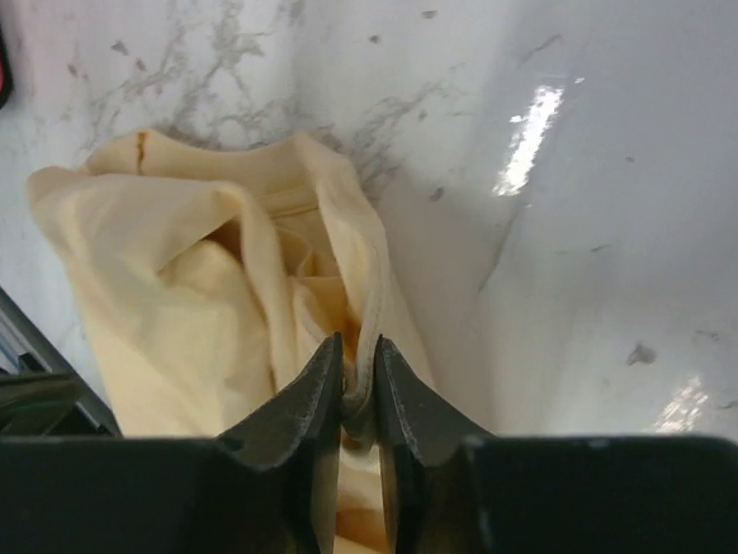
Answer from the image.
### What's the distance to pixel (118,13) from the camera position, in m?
Approximately 0.264 metres.

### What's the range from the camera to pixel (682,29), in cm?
Approximately 12.5 centimetres.

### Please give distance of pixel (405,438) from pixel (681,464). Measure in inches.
Approximately 1.9 inches.

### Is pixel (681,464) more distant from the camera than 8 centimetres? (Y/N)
N.

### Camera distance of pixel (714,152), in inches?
Approximately 5.0 inches.

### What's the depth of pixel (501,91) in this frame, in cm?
Approximately 15.6 centimetres.

